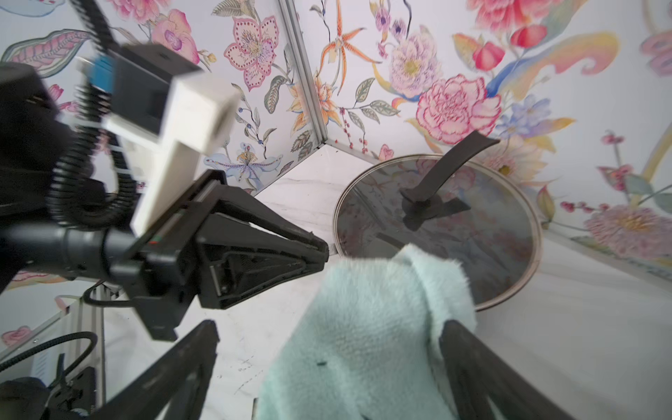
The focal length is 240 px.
how far away is point 274,272 from the camera in this shot
(a) 165 millimeters
(b) 248 millimeters
(c) 73 millimeters
(d) 110 millimeters

a

Estimate how far point 198,384 lies from point 599,130 in the physical scene.
(a) 225 millimeters
(b) 512 millimeters
(c) 772 millimeters
(d) 339 millimeters

b

Which has the larger depth value, point 219,36 or point 237,245?
(a) point 219,36
(b) point 237,245

a

Is it the case that point 264,226 is closer to the camera than point 198,384?
(a) Yes
(b) No

b

Need depth of point 599,130 from the camera.
(a) 186 millimeters
(b) 106 millimeters
(c) 570 millimeters
(d) 326 millimeters

d

i need the depth for point 545,174
(a) 602 millimeters
(b) 403 millimeters
(c) 901 millimeters

b

Estimate the distance that separates point 274,272 and point 219,36.
(a) 606 millimeters
(b) 2485 millimeters
(c) 1227 millimeters

a

